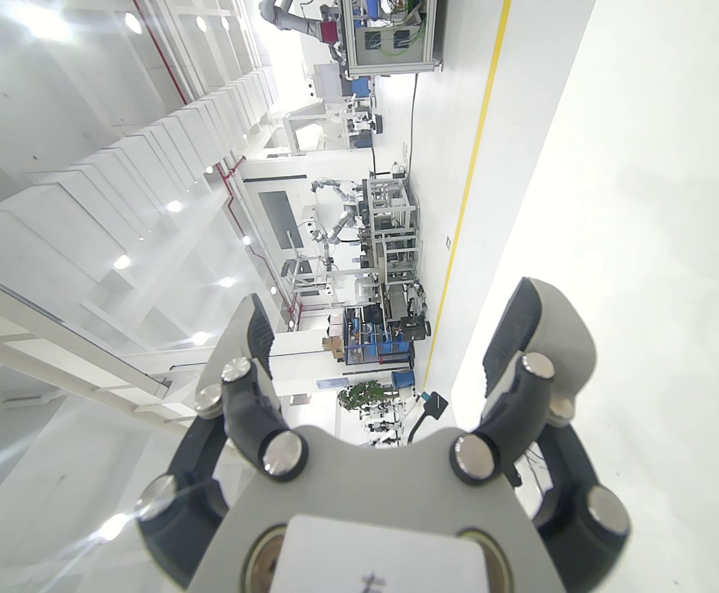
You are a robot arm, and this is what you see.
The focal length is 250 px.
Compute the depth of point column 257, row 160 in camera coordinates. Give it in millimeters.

about 5803 mm

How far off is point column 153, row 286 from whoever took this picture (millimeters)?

about 3804 mm

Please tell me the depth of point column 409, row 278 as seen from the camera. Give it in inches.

about 186.9 in

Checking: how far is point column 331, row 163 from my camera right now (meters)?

about 5.977 m

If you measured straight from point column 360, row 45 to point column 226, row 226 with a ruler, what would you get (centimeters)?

about 457.4 cm

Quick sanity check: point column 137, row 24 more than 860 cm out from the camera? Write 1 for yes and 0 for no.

0

